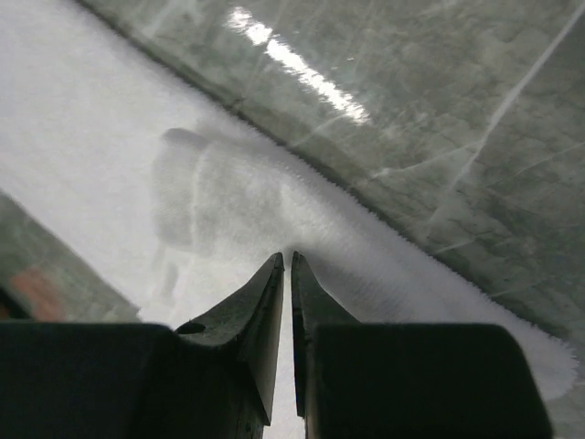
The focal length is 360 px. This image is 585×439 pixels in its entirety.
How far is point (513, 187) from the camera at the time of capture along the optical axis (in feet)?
0.358

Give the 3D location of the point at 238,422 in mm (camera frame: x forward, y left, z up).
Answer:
(80, 14, -46)

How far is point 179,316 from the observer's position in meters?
0.226

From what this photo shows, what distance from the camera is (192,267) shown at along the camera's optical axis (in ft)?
0.644

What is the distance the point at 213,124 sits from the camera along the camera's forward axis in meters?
0.150

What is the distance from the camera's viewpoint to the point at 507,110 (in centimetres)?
10.0

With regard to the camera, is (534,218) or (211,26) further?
(211,26)

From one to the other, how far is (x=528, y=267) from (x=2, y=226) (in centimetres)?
41.7

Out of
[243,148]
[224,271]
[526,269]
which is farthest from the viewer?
[224,271]

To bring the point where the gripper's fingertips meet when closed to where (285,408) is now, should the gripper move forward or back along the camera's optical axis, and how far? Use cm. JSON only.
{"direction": "forward", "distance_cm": 7.0}

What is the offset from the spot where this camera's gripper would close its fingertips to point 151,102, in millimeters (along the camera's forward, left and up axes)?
(10, 61, 69)

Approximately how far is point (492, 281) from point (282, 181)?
85 millimetres

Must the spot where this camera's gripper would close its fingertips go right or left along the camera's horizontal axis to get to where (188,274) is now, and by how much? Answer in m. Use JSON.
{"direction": "left", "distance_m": 0.057}

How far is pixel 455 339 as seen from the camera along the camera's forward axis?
1.31 inches

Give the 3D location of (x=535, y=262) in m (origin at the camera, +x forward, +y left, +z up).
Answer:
(0.116, -0.077, -0.014)

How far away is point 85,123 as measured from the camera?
0.186 meters

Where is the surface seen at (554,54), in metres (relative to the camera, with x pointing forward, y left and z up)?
(0.090, -0.065, 0.041)

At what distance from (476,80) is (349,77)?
38mm

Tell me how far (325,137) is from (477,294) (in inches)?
3.13

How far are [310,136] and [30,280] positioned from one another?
37.7 cm

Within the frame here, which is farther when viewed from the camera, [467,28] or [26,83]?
[26,83]

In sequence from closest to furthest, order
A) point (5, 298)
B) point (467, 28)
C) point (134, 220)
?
point (467, 28) < point (134, 220) < point (5, 298)

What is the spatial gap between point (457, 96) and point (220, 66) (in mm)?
87

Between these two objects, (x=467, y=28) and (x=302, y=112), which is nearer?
(x=467, y=28)

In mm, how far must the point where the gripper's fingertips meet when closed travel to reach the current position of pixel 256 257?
23

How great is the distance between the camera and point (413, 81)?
0.356 feet

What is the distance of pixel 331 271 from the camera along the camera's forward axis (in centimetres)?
14.9
